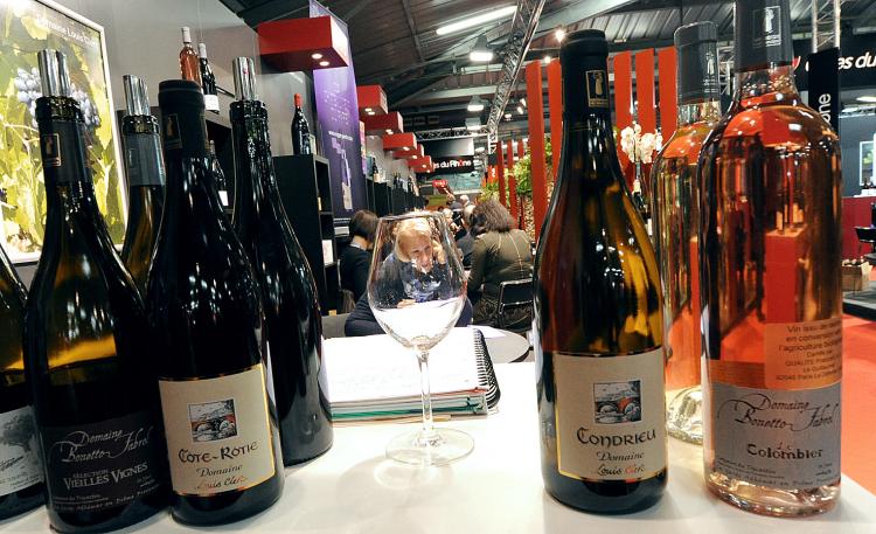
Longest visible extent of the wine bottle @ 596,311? 12.9 in
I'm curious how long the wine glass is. 7.8 in
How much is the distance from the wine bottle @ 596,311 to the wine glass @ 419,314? 5.3 in
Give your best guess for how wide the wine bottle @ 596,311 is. 3.3 in
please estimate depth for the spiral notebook 25.8 in
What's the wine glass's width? 2.6 in
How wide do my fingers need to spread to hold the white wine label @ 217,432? 3.1 in
